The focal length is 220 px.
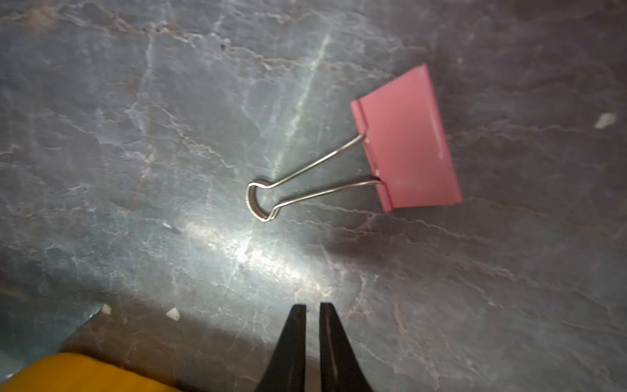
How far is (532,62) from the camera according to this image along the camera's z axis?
9.6cm

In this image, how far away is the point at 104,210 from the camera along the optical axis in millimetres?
136

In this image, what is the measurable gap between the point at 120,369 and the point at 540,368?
0.859 feet

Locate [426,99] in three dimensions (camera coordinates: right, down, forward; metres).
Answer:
(0.047, -0.035, 0.087)

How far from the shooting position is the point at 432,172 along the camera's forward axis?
0.10 m

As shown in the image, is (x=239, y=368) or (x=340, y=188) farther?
(x=239, y=368)

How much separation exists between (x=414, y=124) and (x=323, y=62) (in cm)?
5.1

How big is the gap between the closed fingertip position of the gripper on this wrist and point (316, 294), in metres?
0.04

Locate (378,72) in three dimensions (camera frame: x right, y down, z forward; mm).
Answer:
(33, -53, 103)

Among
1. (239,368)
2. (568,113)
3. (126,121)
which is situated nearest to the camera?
(568,113)

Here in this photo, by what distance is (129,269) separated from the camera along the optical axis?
143mm

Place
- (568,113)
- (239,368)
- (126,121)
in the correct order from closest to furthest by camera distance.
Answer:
(568,113) → (126,121) → (239,368)

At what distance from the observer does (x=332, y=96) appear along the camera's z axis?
0.11 m

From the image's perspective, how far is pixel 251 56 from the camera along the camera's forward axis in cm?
10.9

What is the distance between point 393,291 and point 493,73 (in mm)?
111

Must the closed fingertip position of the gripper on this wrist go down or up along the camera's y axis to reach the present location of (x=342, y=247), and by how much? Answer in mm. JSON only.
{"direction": "up", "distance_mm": 23}

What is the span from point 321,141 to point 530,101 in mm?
96

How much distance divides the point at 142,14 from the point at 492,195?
19.5 cm

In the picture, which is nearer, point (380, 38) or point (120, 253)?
point (380, 38)

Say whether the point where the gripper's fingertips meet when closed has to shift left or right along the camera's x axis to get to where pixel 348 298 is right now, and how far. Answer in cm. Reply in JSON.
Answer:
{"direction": "right", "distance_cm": 2.2}

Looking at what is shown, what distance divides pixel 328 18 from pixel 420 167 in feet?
0.25

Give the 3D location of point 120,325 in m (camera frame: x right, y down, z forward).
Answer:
(-0.131, 0.086, 0.153)

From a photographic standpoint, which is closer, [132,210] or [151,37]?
[151,37]

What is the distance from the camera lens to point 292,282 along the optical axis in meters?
0.13

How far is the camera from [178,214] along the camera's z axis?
0.13 meters

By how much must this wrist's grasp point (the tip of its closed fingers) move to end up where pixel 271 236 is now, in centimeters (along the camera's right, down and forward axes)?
(-2.2, -2.8, 3.2)

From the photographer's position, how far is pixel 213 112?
117 mm
